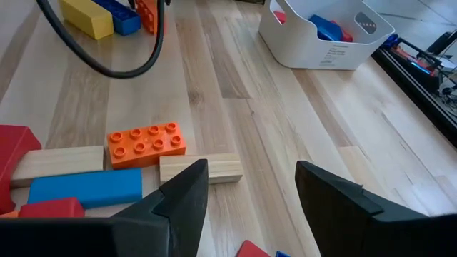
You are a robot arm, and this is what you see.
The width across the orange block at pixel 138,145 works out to 0.035 m.
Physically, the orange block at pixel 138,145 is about 0.063 m in length.
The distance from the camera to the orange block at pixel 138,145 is 0.201 m.
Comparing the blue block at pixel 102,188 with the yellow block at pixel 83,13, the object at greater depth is the yellow block.
